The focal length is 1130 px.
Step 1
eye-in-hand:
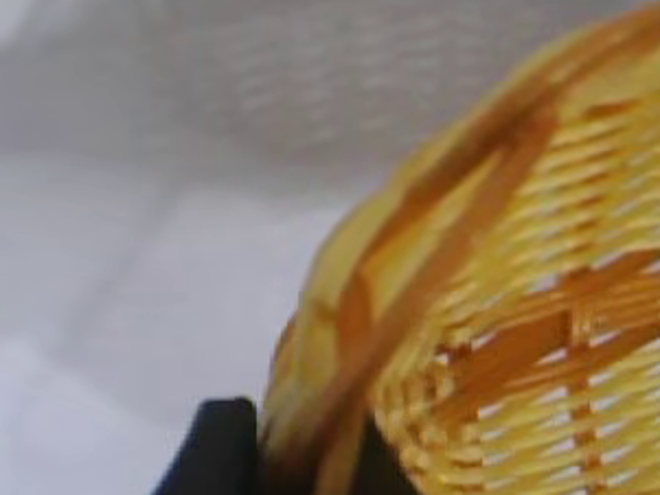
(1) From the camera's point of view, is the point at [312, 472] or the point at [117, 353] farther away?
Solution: The point at [117, 353].
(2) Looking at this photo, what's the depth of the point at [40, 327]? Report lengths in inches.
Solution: 8.9 inches.
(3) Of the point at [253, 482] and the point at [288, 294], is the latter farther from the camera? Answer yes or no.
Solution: Yes.
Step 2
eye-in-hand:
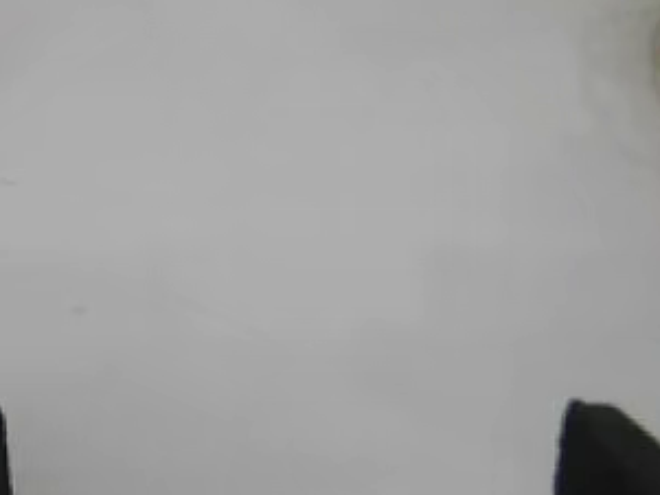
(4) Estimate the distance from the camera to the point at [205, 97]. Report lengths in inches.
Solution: 17.7 inches.
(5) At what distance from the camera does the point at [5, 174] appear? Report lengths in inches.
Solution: 16.7 inches.
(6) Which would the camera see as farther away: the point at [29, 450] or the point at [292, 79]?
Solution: The point at [292, 79].
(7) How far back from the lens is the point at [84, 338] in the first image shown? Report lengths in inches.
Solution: 9.1 inches.
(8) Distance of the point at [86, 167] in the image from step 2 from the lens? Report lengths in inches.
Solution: 16.8 inches.
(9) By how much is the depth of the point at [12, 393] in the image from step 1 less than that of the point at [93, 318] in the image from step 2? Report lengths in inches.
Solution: 6.4 inches.
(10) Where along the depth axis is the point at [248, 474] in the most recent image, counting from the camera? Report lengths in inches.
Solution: 14.3 inches.
